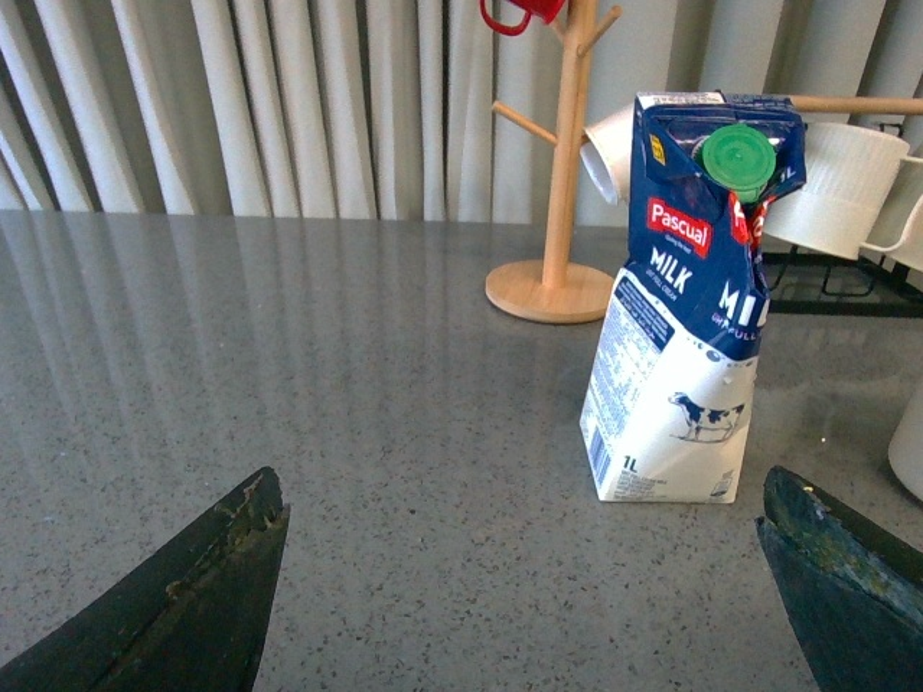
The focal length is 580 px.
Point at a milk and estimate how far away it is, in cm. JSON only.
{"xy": [685, 319], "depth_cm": 25.5}
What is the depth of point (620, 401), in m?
0.296
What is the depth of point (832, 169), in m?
0.454
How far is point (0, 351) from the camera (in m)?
0.427
